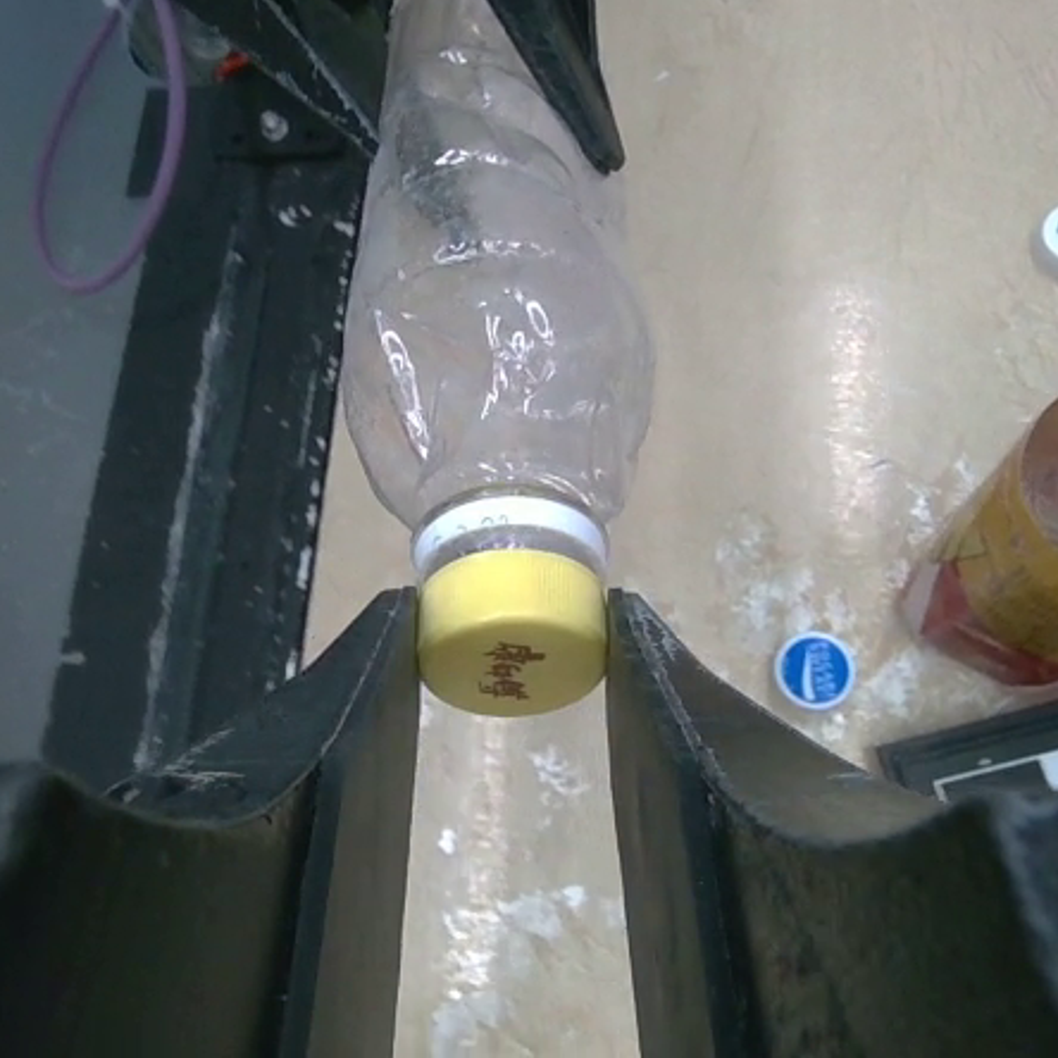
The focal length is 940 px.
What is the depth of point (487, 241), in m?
0.16
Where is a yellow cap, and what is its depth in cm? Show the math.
Pixel: (513, 618)
Edge pixels: (420, 633), (606, 633)
Apparent size = 606 - 420 = 186 px
True size ~ 2.7 cm
Depth = focal length * true size / apparent size = 940 * 2.7 / 186 = 13.6 cm
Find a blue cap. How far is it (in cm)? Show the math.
Pixel: (816, 666)
Edge pixels: (775, 670), (854, 670)
Apparent size = 854 - 775 = 79 px
True size ~ 2.8 cm
Depth = focal length * true size / apparent size = 940 * 2.8 / 79 = 33.3 cm
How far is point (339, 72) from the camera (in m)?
0.22
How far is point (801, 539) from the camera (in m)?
0.38
